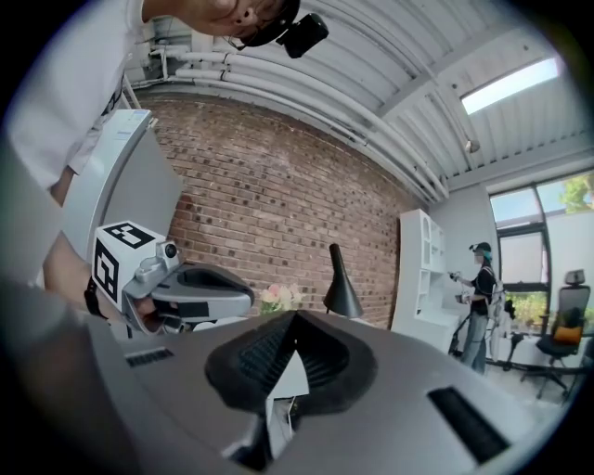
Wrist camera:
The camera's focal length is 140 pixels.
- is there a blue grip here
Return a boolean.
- False
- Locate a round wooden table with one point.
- I'd need a view that shows the round wooden table, and this one doesn't.
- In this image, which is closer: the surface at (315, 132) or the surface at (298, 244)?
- The surface at (298, 244)
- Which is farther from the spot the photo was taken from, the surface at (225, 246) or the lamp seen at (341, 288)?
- The surface at (225, 246)
